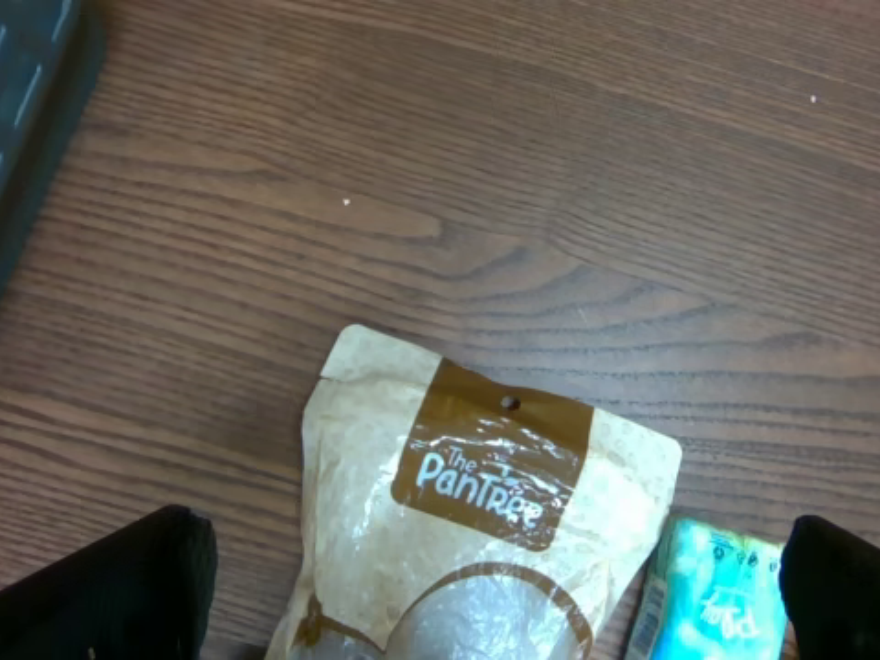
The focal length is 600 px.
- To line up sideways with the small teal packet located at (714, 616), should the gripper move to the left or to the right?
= right
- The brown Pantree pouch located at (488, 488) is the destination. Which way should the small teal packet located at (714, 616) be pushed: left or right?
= left
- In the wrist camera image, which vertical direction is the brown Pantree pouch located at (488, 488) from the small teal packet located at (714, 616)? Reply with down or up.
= up
